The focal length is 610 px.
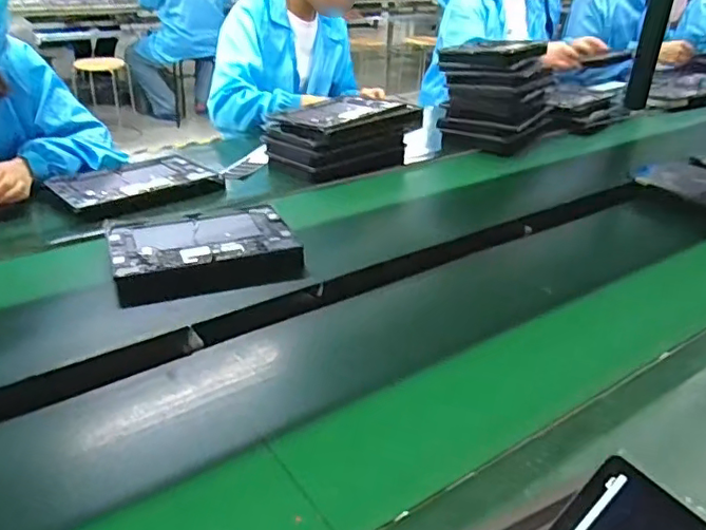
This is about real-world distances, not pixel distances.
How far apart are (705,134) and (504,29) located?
102.6 cm

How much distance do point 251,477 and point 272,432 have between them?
5.6 centimetres

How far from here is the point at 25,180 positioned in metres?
1.00

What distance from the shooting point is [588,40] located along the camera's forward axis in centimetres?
194.7

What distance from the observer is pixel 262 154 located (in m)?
1.26

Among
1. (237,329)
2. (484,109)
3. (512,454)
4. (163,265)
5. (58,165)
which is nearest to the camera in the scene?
(512,454)

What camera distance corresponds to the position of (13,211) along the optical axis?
39.35 inches

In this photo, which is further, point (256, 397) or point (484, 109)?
point (484, 109)

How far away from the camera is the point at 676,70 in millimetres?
2126

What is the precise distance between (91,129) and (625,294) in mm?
1024

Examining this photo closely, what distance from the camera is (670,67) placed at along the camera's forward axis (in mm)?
2119

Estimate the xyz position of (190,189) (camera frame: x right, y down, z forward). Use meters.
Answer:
(-0.289, -0.134, 1.070)

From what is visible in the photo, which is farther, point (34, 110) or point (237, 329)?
point (34, 110)

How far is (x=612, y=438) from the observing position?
1.865ft

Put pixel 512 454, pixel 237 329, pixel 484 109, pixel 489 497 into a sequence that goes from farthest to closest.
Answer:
pixel 484 109
pixel 237 329
pixel 512 454
pixel 489 497

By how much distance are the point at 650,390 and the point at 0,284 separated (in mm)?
824

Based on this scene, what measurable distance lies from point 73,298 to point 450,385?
1.599 feet

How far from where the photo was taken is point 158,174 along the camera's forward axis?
1105mm

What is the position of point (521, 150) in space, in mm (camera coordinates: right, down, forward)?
(383, -260, 1385)

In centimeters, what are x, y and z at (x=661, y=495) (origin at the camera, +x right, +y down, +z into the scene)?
(17.9, 13.4, 35.5)

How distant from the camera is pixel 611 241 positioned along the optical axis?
62.54 inches

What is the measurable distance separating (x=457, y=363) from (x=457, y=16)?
1.54m

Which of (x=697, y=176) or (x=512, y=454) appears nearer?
(x=512, y=454)
